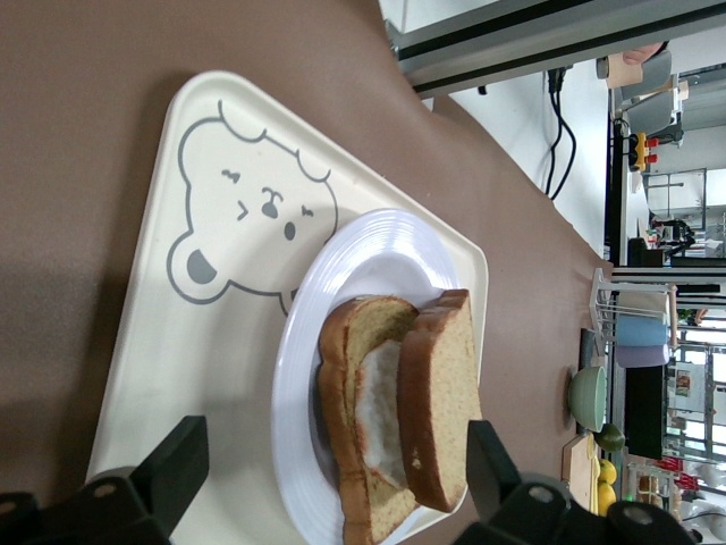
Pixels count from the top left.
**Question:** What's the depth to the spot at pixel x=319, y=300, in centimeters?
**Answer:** 23.5

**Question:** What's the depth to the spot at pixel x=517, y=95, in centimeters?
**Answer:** 63.6

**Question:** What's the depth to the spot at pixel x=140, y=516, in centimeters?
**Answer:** 9.1

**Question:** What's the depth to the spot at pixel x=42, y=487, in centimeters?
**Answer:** 16.2

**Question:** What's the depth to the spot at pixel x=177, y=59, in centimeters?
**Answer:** 20.4

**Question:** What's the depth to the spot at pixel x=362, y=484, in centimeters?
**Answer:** 24.8

